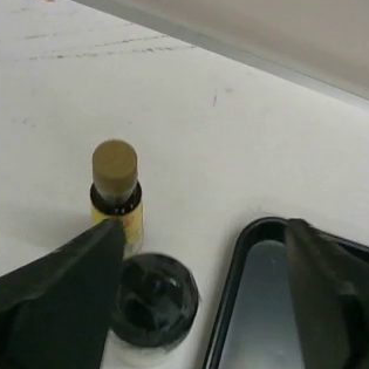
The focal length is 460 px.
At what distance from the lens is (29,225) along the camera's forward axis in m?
0.419

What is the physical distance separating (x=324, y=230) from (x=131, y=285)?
0.235m

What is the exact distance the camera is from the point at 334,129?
1.674 ft

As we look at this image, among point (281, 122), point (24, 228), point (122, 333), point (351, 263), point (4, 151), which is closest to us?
point (351, 263)

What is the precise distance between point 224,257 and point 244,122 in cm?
15.6

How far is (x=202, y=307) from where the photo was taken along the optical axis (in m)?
0.403

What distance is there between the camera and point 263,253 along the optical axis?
0.432m

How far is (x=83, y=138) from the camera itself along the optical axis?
1.526ft

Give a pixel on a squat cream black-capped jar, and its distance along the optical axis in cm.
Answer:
[152, 303], 29.0 cm

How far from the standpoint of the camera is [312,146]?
49.5 cm

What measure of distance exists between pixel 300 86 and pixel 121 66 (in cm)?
20.9

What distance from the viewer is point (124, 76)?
50.6 cm

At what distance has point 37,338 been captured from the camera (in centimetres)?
8.4

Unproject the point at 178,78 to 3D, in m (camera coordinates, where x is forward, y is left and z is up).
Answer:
(0.514, 0.006, 0.120)

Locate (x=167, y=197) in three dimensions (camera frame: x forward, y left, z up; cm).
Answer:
(44.7, 1.5, -1.2)

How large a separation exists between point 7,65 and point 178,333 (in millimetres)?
352

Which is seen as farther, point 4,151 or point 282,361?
point 4,151

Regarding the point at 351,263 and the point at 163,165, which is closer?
the point at 351,263

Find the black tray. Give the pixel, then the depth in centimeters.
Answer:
(244, 277), 42.0 centimeters
